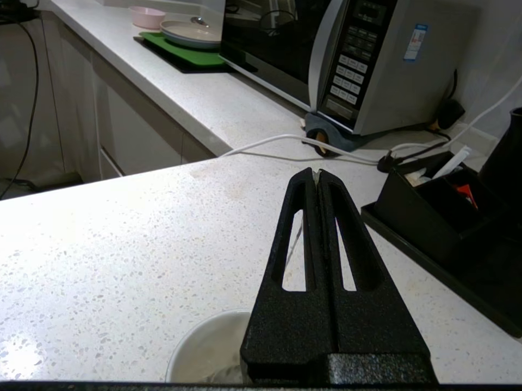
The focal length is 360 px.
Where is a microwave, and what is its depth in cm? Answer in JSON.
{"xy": [355, 57], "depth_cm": 63.5}
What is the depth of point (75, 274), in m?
0.336
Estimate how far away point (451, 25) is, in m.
0.710
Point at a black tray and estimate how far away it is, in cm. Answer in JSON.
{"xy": [508, 283], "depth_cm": 45.5}
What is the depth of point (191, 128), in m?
0.697
